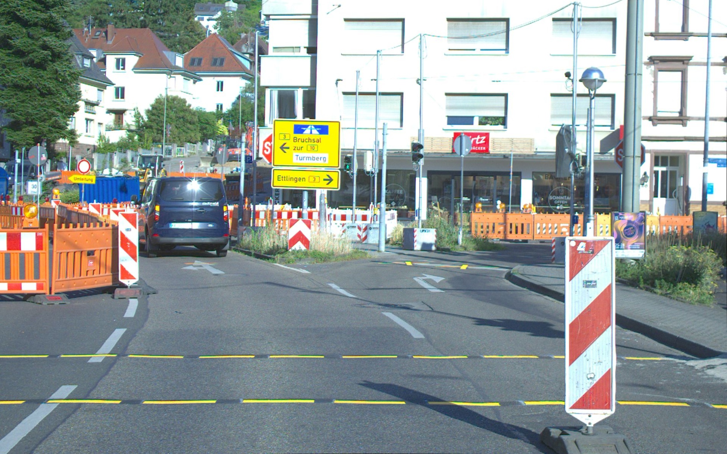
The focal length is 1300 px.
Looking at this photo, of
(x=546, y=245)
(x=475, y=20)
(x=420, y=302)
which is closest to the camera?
(x=420, y=302)

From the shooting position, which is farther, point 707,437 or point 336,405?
point 336,405

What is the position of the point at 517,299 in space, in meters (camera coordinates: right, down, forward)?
(2.37, 1.16, 19.70)

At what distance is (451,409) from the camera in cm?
935

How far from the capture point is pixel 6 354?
12324mm

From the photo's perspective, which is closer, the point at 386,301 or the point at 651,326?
the point at 651,326

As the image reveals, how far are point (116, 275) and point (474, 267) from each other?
1082 centimetres

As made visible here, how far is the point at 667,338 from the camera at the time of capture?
569 inches

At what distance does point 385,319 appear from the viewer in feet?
52.3

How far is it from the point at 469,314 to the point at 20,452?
32.3 feet

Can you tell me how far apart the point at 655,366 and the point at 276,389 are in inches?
151

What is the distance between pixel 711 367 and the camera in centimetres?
1182

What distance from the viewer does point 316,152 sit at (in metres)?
32.4

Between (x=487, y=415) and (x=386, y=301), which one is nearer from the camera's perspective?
(x=487, y=415)

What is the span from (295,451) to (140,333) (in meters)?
7.02

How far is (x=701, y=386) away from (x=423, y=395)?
244 centimetres

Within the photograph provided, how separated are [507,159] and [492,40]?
478cm

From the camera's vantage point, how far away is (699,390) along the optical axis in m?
10.5

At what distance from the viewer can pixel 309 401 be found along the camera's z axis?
9.58 metres

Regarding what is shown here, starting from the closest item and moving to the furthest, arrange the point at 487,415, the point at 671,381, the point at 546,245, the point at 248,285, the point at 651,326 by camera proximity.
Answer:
the point at 487,415
the point at 671,381
the point at 651,326
the point at 248,285
the point at 546,245

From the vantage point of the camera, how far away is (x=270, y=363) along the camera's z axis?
1189 centimetres

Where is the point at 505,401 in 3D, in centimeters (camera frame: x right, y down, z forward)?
(109, 134, 981)

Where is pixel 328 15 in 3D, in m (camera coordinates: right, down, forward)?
(-1.33, -8.46, 53.45)
